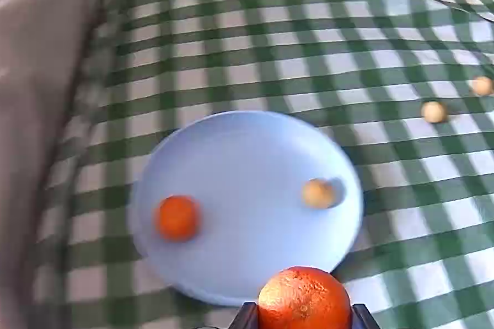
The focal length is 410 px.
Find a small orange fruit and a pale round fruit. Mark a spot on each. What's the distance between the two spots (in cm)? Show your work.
Small orange fruit: pixel (175, 215), depth ≈ 32.5 cm
Pale round fruit: pixel (320, 192), depth ≈ 35.8 cm
Offset across the image ≈ 12.1 cm
Depth offset = 35.8 - 32.5 = 3.3 cm
Total distance = √(offset across the image² + depth offset²) = √(12.1² + 3.3²) = 12.5 cm
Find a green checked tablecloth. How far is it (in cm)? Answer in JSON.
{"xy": [374, 11], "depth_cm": 55.0}
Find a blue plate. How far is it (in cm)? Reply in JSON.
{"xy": [229, 154], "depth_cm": 39.0}
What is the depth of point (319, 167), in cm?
38.7
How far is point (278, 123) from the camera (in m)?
0.399
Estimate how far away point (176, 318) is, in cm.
31.0
